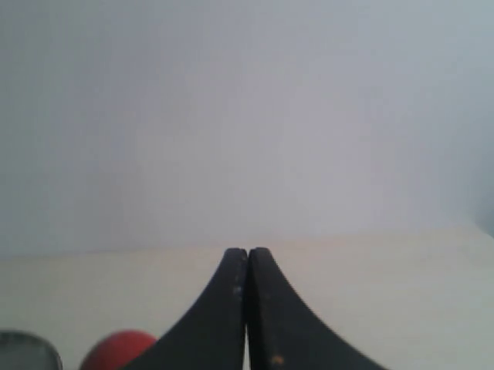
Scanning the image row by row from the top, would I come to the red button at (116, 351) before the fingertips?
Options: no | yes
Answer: no
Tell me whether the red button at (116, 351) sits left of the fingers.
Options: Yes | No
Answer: Yes
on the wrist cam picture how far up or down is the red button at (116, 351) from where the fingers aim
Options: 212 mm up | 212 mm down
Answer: 212 mm down
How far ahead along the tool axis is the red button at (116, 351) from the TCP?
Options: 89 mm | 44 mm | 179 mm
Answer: 179 mm
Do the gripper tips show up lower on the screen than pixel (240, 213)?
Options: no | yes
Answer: yes
